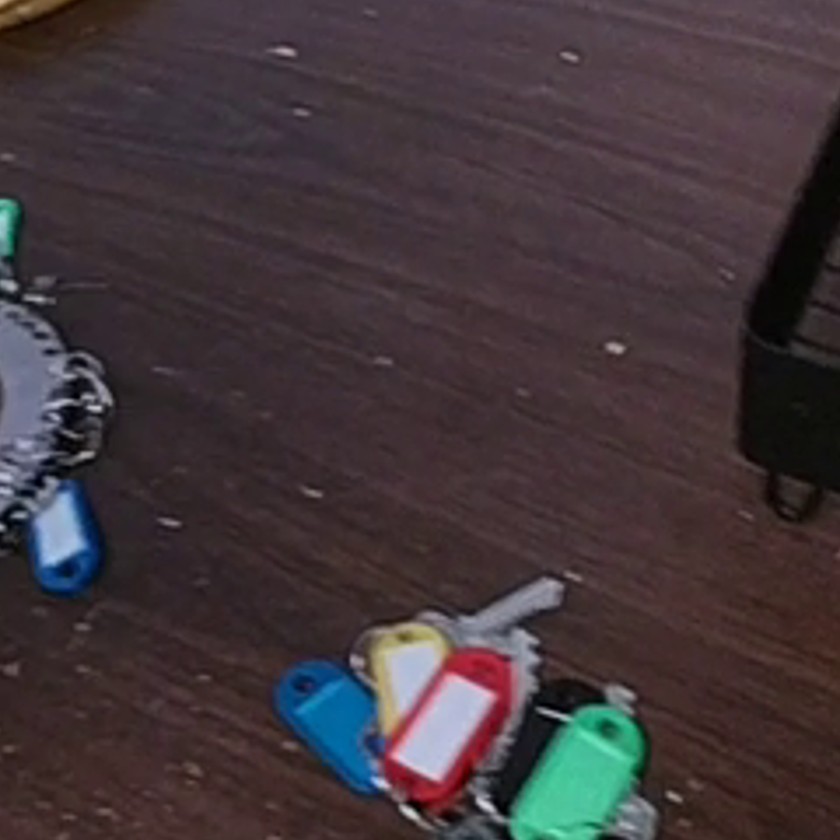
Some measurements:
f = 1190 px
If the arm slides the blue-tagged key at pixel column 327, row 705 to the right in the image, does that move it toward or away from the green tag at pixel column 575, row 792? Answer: toward
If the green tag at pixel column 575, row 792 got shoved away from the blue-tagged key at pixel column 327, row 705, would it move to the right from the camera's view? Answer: yes
